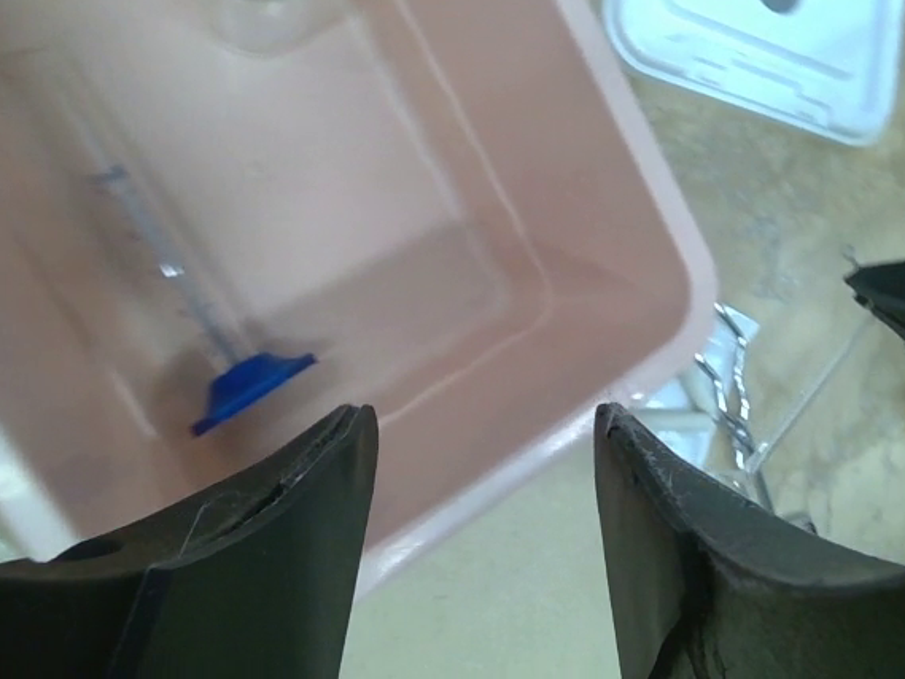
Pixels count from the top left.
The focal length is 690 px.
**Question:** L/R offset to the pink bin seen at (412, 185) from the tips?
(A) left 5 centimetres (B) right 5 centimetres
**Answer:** (A) left 5 centimetres

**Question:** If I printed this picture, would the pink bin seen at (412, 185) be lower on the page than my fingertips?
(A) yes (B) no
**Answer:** (B) no

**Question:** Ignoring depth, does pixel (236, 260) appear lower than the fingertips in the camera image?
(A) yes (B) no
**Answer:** (B) no

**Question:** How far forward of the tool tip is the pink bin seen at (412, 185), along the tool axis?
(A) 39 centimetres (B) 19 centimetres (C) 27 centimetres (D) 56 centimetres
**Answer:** (B) 19 centimetres

